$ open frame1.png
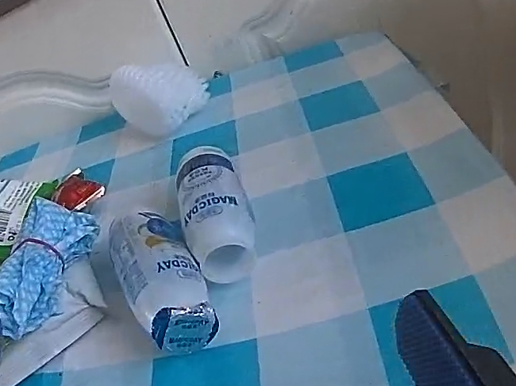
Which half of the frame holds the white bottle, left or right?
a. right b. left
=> b
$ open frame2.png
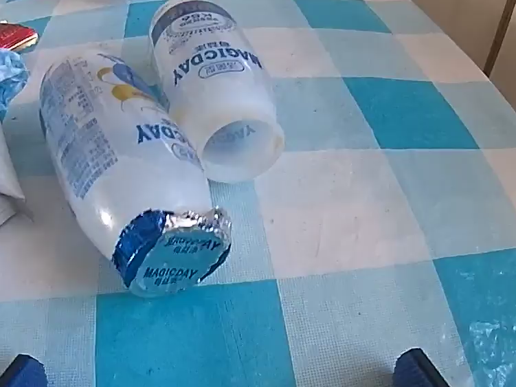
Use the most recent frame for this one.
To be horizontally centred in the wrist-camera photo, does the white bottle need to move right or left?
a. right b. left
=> a
